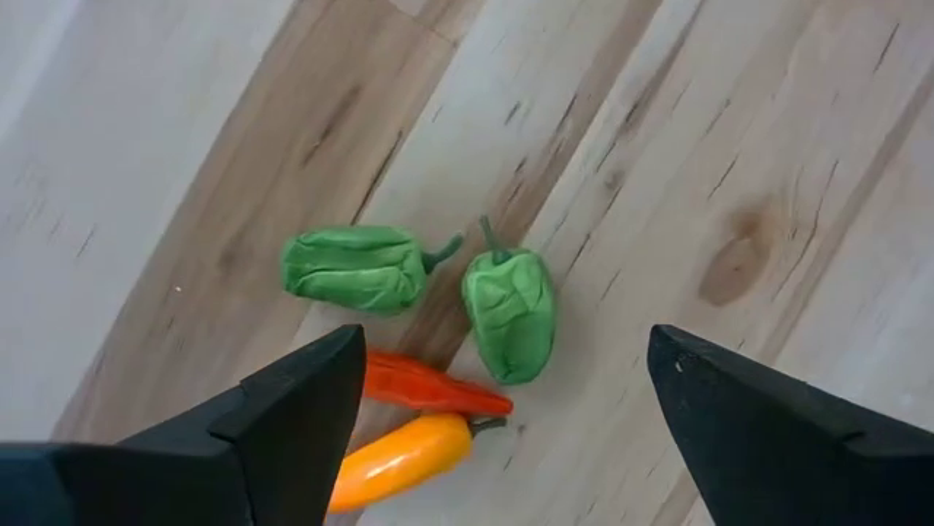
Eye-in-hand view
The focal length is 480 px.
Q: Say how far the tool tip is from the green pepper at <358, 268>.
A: The fingertips are 0.044 m from the green pepper at <358, 268>.
